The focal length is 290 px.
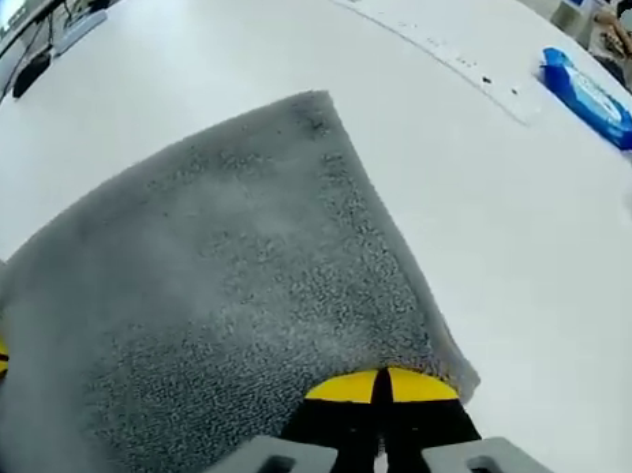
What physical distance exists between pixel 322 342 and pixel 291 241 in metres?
0.047

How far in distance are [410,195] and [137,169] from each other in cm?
17.3

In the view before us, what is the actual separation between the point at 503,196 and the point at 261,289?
15.8cm

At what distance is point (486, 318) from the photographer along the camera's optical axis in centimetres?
12.9

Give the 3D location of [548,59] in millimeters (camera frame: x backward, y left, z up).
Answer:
(-235, -291, 246)

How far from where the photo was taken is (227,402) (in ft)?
0.343

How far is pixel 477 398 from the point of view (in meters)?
0.112

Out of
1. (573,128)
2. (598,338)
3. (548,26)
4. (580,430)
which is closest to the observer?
(580,430)

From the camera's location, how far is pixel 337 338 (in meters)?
0.113

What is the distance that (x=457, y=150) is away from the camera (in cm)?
17.4

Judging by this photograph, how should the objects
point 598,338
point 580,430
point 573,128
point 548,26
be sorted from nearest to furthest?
point 580,430 → point 598,338 → point 573,128 → point 548,26

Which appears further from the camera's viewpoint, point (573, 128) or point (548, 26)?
point (548, 26)

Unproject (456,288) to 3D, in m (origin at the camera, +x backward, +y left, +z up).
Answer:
(-0.136, -0.072, -0.027)

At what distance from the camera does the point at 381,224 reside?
13.7cm

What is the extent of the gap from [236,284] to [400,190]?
0.102 m

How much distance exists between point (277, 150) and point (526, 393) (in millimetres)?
196

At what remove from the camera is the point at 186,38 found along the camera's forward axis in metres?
0.232

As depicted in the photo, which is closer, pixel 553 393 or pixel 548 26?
pixel 553 393

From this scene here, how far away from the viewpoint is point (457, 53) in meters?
0.233

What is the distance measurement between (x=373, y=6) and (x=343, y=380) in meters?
0.386

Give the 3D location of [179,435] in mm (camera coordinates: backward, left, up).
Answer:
(-98, 68, -88)

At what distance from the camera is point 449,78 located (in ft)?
0.688
